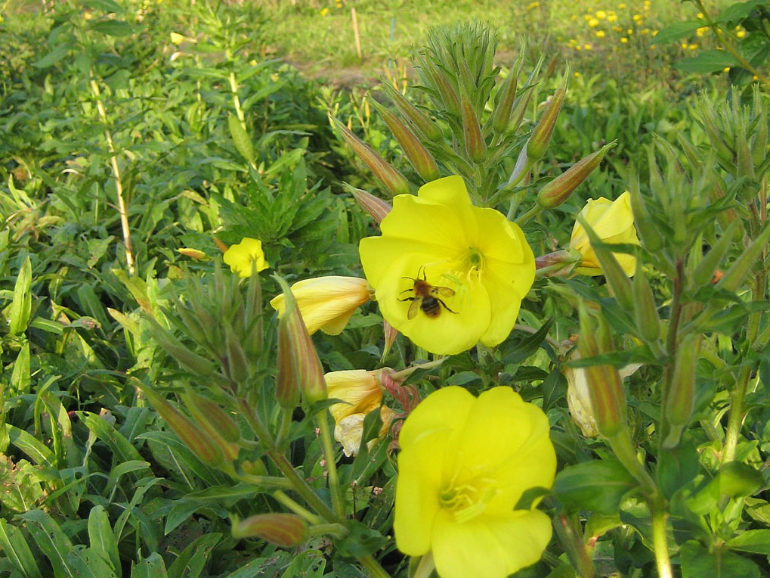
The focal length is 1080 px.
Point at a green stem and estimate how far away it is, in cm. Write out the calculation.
Position in the image: (330, 462)
Edge pixels: (321, 411), (340, 517)
Size in pixels = sqrt((340 - 321)^2 + (517 - 411)^2) = 108 px
True size ≈ 4.0 cm
Distance from the camera = focal length * true size / size in pixels = 1080 * 4.0 / 108 = 40.0 cm
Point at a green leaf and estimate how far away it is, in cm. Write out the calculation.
Position in the image: (595, 486)
Edge pixels: (554, 486), (637, 484)
Size in pixels = sqrt((637 - 554)^2 + (486 - 484)^2) = 83 px
True size ≈ 2.8 cm
Distance from the camera = focal length * true size / size in pixels = 1080 * 2.8 / 83 = 36.4 cm
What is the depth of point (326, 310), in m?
0.46
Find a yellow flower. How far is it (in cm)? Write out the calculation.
Position in the image: (448, 269)
Edge pixels: (393, 206), (507, 335)
Size in pixels = sqrt((507 - 393)^2 + (335 - 206)^2) = 172 px
True size ≈ 6.7 cm
Distance from the camera = focal length * true size / size in pixels = 1080 * 6.7 / 172 = 42.1 cm
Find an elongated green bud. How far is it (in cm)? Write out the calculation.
Position in the image: (602, 383)
Edge pixels: (580, 302), (614, 434)
Size in pixels = sqrt((614 - 580)^2 + (434 - 302)^2) = 136 px
True size ≈ 4.5 cm
Distance from the camera = focal length * true size / size in pixels = 1080 * 4.5 / 136 = 35.7 cm
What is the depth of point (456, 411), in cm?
36.9
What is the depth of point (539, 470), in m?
0.37
